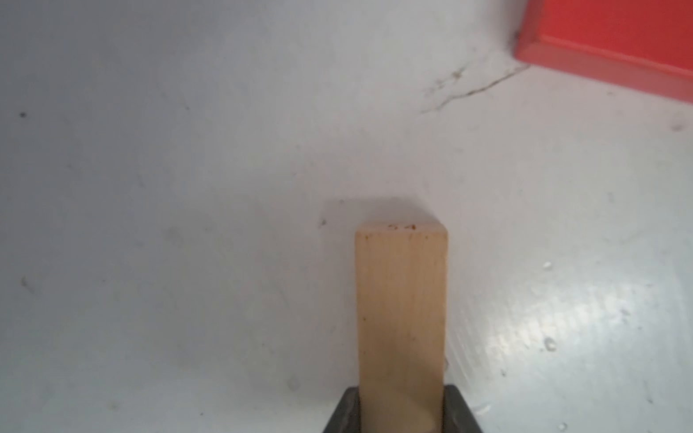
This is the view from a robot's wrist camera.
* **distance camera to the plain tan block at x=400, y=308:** 0.08 m
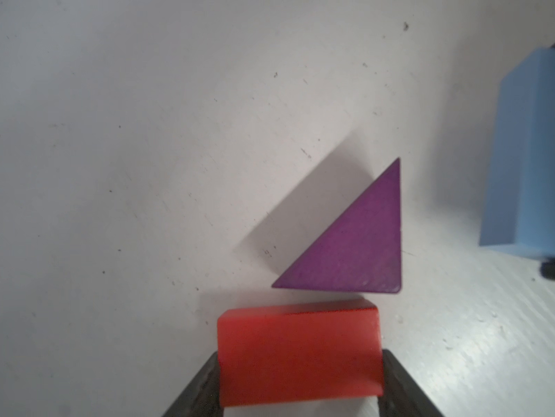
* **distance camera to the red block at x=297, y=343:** 0.08 m
